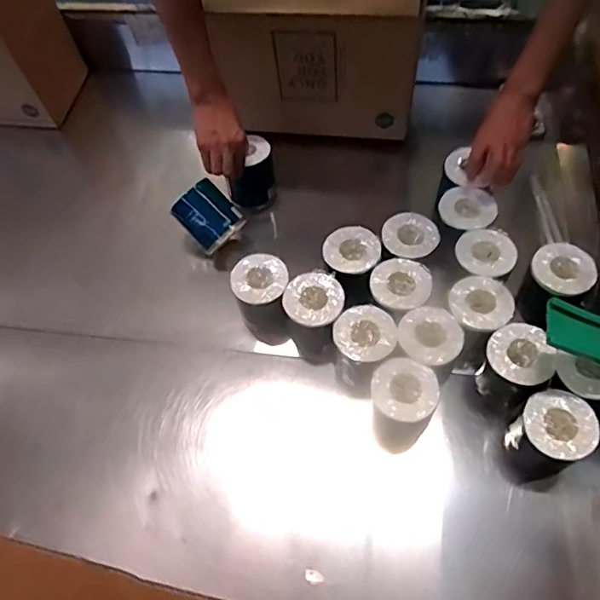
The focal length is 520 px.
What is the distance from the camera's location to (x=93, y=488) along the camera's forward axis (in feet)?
2.630

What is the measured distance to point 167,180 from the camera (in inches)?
44.09

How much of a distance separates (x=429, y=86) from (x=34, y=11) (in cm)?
85.2

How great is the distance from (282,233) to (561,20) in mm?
601

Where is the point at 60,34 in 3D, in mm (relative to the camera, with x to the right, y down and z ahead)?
(-539, -598, 1169)

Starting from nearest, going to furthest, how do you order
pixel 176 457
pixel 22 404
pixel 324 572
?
1. pixel 324 572
2. pixel 176 457
3. pixel 22 404

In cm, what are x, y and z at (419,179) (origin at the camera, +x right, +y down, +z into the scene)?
(34.7, -35.0, 150.4)

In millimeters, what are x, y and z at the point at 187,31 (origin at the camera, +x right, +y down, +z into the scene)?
(-172, -409, 790)

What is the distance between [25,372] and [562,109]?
1.113 m

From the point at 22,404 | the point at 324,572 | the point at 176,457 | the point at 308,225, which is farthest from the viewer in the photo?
the point at 308,225

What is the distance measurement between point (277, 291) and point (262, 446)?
0.803ft

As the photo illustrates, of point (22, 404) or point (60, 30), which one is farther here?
point (60, 30)

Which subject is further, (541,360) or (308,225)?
(308,225)

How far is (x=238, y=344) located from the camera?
2.956 ft

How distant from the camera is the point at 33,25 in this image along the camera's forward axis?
106.7 cm

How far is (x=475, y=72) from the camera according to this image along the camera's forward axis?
111.4cm

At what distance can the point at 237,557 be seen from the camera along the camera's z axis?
74.4 centimetres

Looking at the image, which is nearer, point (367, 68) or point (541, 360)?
point (541, 360)

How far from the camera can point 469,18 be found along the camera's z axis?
40.37 inches

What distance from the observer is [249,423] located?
2.712 ft

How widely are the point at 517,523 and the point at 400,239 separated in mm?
457

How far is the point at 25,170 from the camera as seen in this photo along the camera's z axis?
4.136ft

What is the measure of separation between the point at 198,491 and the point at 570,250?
67.6 cm
